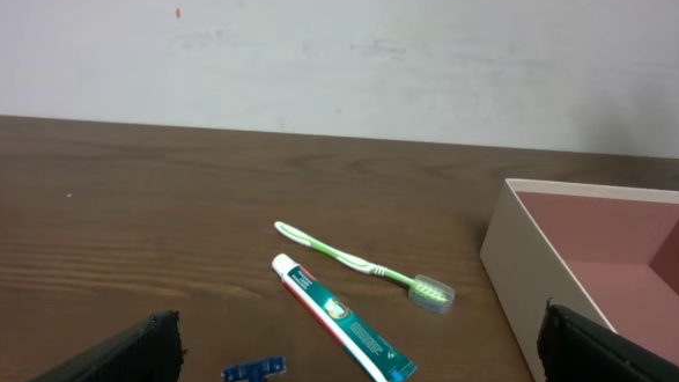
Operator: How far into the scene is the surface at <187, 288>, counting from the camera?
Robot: 0.322 metres.
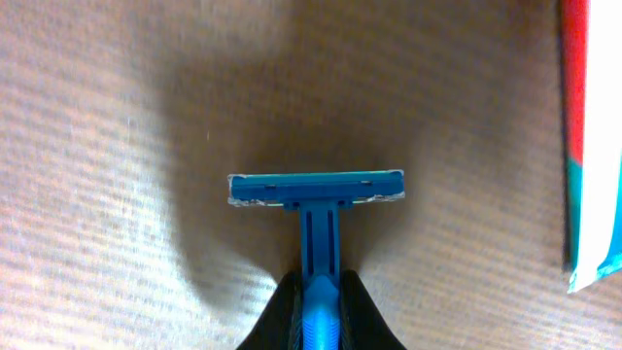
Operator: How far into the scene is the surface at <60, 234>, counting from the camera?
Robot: 0.087 metres.
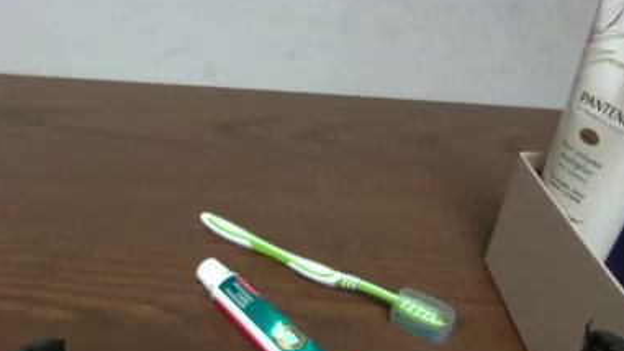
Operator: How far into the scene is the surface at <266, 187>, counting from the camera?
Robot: 0.447 metres.
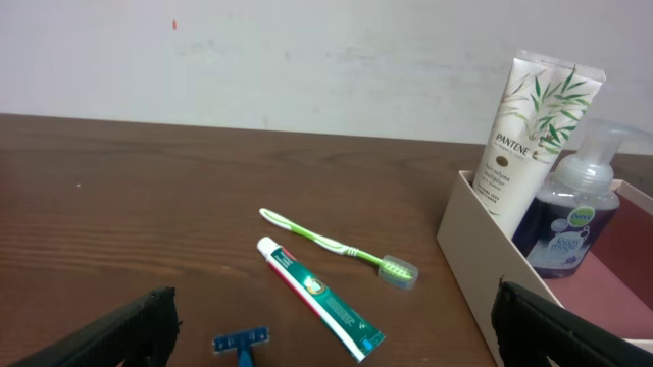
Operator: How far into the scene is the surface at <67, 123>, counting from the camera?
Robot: 0.561 metres.
